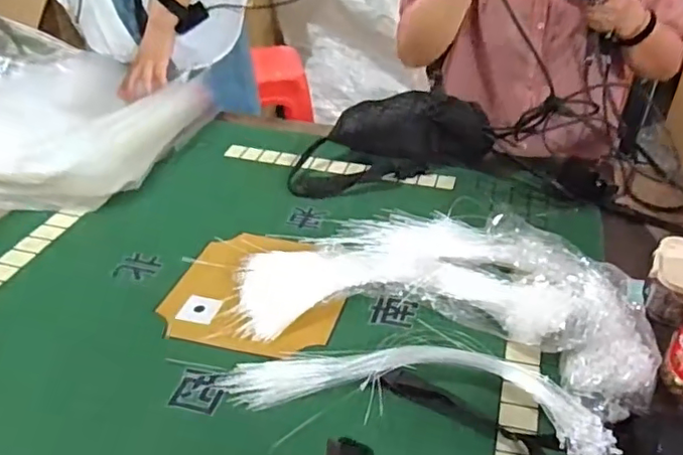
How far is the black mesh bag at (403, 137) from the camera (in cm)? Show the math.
Edges: (289, 177), (495, 134)
Actual size ≈ 35.3 cm
Size in pixels = √((495 − 289)² + (177 − 134)²) = 210 px
Focal length ≈ 590 px
Distance from the camera = focal length × actual size / size in pixels = 590 × 35.3 / 210 = 99.2 cm
